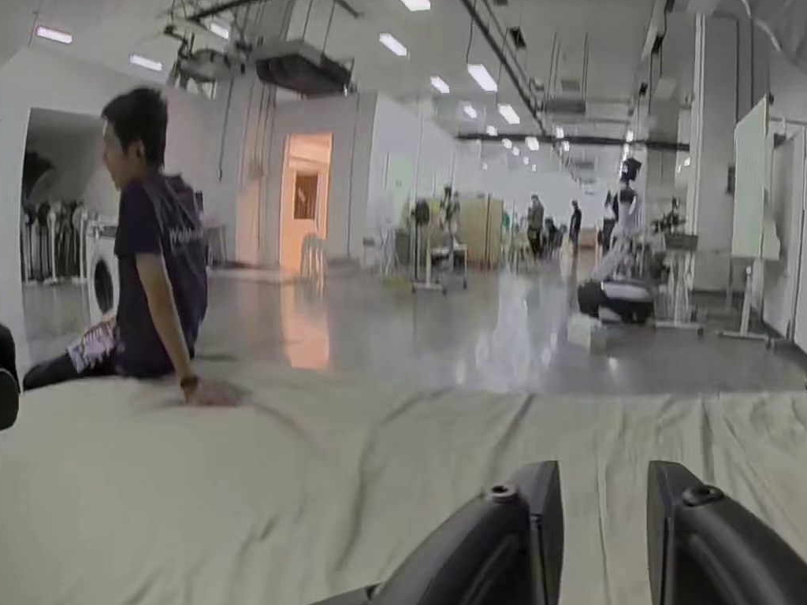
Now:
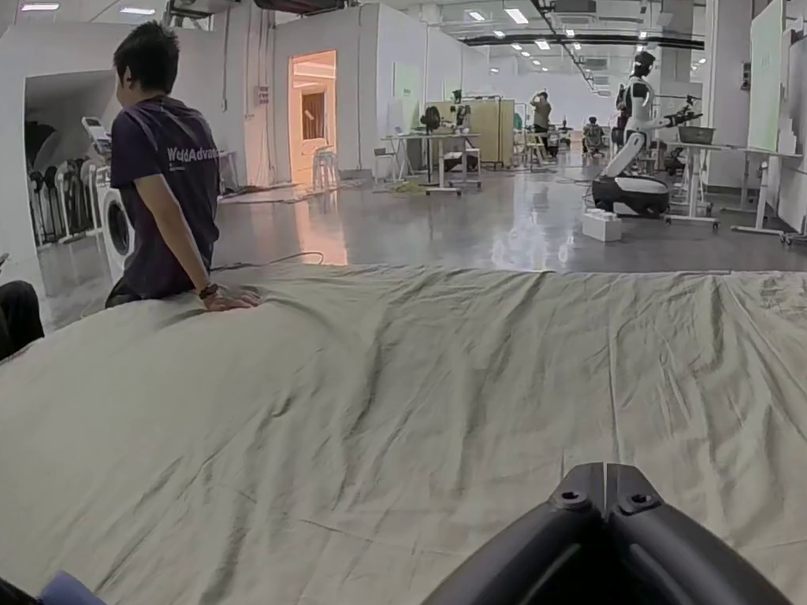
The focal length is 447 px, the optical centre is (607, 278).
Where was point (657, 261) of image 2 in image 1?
[643, 370]
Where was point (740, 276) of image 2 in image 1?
[729, 399]
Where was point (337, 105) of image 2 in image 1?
[330, 189]
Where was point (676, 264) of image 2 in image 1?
[663, 375]
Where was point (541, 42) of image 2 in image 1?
[532, 142]
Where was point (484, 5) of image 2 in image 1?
[478, 102]
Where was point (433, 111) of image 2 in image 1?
[423, 206]
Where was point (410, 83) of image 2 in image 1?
[402, 175]
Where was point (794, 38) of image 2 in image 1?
[777, 141]
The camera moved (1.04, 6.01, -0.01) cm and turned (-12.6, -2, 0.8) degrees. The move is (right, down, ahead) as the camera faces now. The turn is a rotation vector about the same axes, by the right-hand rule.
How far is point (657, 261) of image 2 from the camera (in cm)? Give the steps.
Match in image 1: (643, 370)
Lens distortion: small
Corrected for the turn = (643, 370) rotated by (12.6, 2, -0.8) degrees = (659, 270)
Shift in y = 270 - 261 = 9 px, too small to triangulate
Estimated depth ≈ 290.4 cm
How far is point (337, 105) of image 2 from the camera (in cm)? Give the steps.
Match in image 1: (330, 189)
Lens distortion: too large to triangulate
Estimated depth ≈ 603.1 cm
